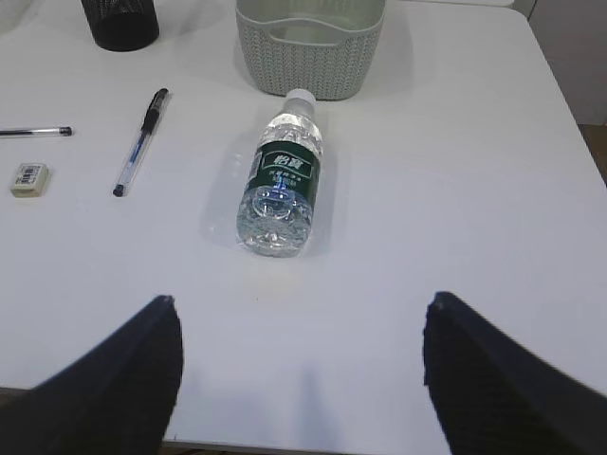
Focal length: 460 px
- Is the small white barcoded block inside 0.5 m of the manipulator's finger tips? (Y/N)
- Y
- Is the bottle cap inside 0.7 m of the manipulator's finger tips? (Y/N)
- Y
